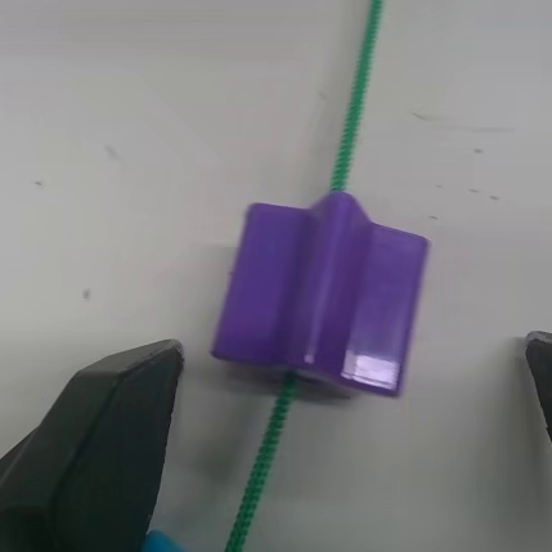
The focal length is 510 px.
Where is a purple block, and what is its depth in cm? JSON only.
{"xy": [324, 288], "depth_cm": 8.2}
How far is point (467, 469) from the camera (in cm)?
9.7
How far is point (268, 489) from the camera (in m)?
0.09
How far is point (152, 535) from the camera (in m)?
0.08
